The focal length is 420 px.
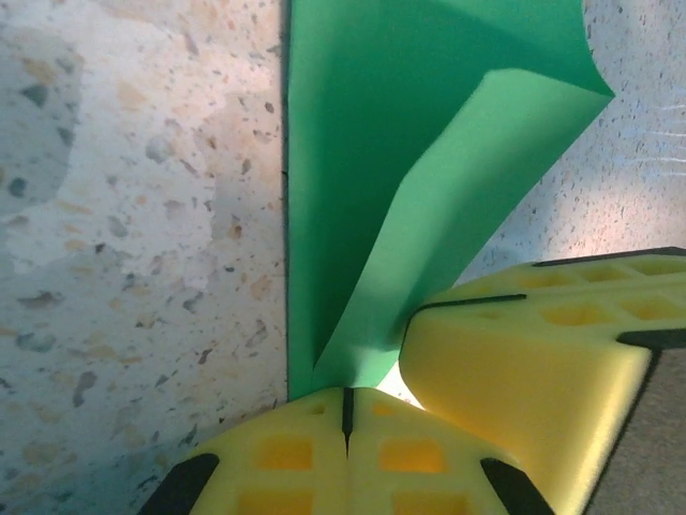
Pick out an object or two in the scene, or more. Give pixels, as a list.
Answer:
- paper (429, 161)

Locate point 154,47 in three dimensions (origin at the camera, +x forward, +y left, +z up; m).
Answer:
(0.053, 0.024, 0.027)

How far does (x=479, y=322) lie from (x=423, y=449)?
2.3 centimetres

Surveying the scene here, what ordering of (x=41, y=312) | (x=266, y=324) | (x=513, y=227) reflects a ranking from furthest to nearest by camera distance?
(x=513, y=227) > (x=266, y=324) > (x=41, y=312)

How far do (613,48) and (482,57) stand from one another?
0.320 feet

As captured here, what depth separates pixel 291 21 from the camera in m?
0.064

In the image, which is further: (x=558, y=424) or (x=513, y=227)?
(x=513, y=227)

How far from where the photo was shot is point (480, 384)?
71mm

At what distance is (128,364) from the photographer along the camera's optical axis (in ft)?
0.196

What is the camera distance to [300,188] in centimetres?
7.2

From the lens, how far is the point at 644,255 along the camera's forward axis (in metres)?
0.093

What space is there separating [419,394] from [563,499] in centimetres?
2.9

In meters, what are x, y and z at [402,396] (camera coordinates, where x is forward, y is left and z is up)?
(0.112, -0.016, -0.038)

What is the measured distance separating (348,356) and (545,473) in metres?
0.040

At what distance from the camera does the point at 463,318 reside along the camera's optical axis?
0.075 meters

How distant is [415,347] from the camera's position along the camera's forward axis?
0.270 feet

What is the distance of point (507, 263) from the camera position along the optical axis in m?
0.137

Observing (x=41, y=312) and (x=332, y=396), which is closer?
(x=41, y=312)
